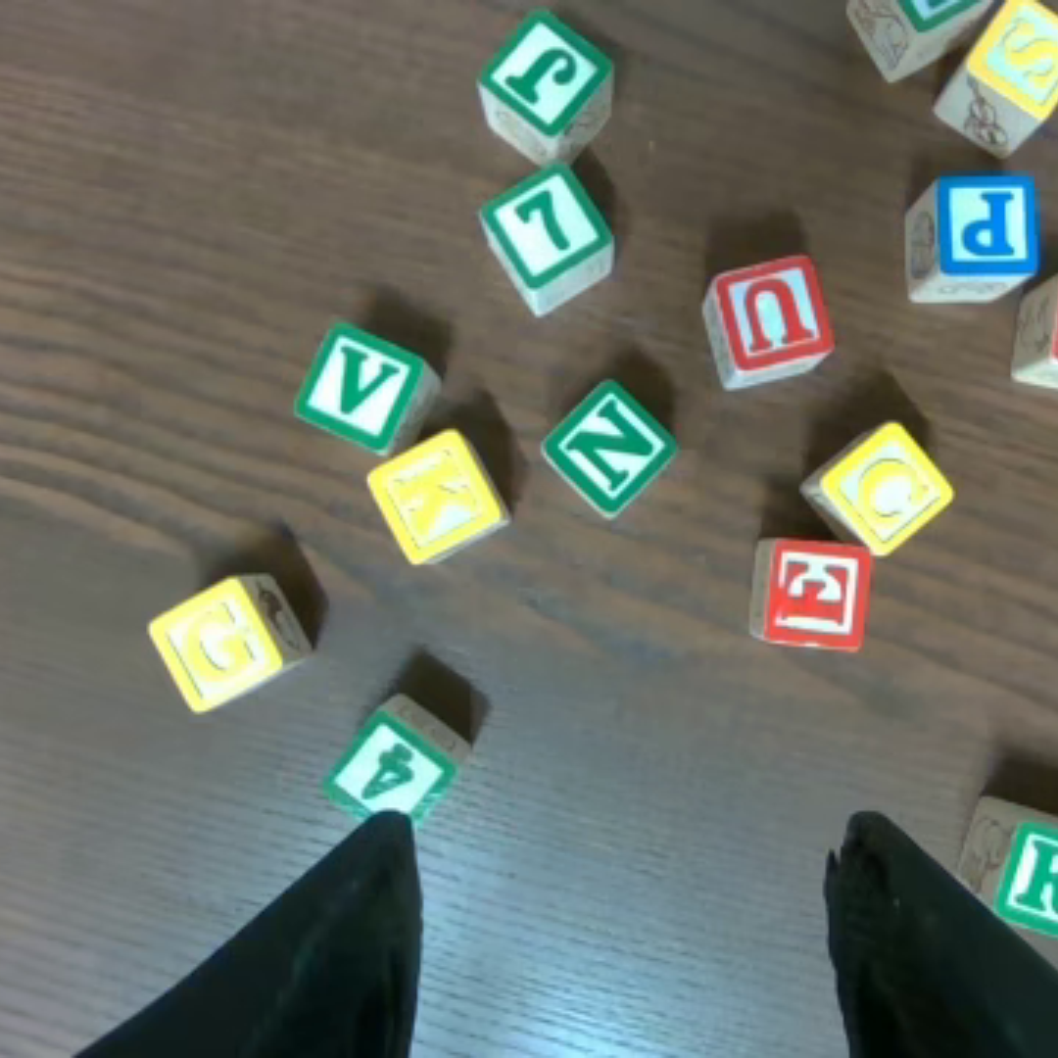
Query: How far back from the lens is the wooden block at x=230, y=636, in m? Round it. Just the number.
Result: 0.27
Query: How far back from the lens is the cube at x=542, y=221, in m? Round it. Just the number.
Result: 0.28
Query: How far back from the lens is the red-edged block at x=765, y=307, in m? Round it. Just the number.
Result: 0.28
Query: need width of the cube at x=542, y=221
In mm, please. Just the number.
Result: 31
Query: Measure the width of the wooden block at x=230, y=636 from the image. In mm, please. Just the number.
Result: 38
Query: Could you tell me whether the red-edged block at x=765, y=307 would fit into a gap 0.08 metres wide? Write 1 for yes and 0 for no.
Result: 1
